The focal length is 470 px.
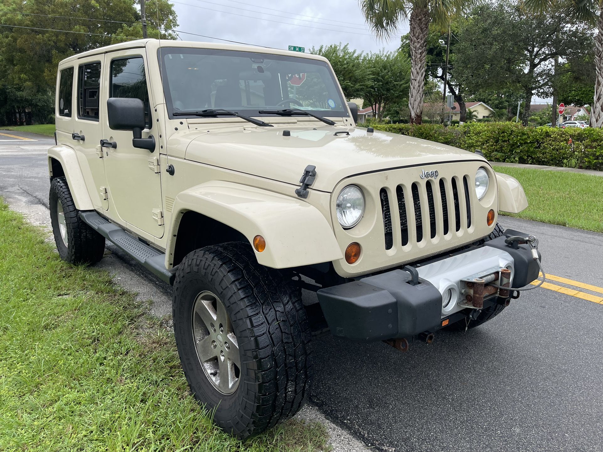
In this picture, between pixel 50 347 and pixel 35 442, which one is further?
pixel 50 347

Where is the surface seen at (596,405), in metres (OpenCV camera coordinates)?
(1.64, 1.00, 2.60)

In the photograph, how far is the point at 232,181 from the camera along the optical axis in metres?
2.49

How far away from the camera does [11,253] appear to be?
190 inches

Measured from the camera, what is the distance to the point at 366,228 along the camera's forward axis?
2176 mm

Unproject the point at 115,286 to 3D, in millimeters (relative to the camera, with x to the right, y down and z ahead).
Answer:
(-1665, 538, 4172)

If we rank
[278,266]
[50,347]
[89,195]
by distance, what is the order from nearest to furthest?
[278,266], [50,347], [89,195]

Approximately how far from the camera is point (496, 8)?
28.9m

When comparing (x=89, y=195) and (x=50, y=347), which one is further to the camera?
(x=89, y=195)

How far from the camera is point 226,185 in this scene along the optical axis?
2.47 metres

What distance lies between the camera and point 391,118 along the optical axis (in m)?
50.0

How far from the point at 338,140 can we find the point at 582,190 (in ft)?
25.8

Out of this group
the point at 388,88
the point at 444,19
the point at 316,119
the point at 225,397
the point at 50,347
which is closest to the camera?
the point at 225,397

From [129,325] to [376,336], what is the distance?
214 cm

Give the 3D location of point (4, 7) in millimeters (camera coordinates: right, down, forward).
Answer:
(-18606, -13706, 29219)

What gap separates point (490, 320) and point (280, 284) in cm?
221

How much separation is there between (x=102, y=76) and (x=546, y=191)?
8048 mm

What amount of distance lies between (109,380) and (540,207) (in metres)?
7.12

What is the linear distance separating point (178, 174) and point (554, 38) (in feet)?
104

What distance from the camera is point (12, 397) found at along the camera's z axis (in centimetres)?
250

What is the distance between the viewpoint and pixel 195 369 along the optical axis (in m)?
2.50

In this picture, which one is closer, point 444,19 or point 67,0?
point 444,19

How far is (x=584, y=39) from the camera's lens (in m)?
27.2
